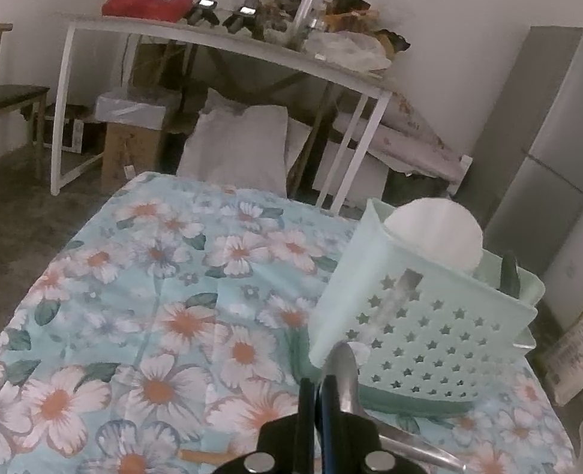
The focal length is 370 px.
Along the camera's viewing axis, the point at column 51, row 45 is 55.4 in out.
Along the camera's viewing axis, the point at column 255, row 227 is 16.5 in out.
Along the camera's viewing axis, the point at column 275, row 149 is 64.2 in out.
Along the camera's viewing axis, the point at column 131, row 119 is 49.4 in out.
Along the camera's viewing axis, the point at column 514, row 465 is 9.6 in out.
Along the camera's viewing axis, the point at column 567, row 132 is 61.3 in out.
